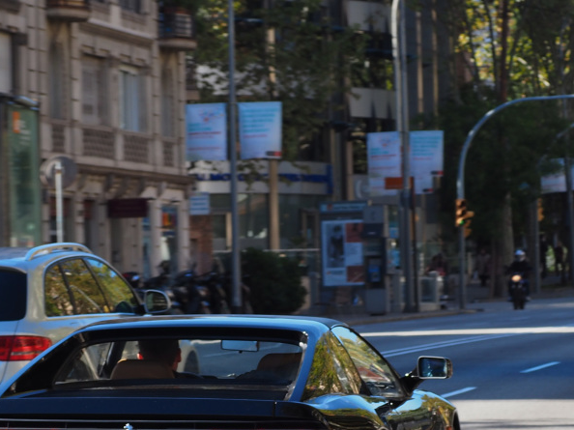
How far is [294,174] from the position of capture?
7105 centimetres

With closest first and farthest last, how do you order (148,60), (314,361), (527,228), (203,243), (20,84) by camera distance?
(314,361) < (20,84) < (148,60) < (203,243) < (527,228)

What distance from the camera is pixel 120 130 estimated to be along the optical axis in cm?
4784

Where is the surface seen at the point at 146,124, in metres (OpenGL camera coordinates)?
(-3.78, 2.44, -50.51)

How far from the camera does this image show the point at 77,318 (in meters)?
13.0

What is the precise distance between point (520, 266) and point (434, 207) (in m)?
24.0

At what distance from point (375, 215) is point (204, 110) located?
26.4 feet

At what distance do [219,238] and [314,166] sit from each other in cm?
466

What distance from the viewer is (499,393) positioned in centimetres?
1988

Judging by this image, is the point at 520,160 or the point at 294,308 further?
the point at 520,160

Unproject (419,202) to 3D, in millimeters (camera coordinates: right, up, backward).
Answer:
(4818, 454, -67901)

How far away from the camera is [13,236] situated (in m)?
29.8

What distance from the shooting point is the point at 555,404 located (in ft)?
60.3

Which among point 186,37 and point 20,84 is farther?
point 186,37

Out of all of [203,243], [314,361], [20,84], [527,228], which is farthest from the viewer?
[527,228]

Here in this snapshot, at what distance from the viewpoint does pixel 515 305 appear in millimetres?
54975

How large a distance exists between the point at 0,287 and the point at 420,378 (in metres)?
4.28

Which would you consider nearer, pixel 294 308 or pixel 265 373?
pixel 265 373

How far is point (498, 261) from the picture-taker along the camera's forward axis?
6967cm

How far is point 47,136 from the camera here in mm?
43431

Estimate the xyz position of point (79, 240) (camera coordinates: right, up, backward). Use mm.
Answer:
(-5048, -613, -45649)

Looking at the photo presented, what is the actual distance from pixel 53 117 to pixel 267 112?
508cm

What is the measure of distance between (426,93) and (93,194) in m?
34.8
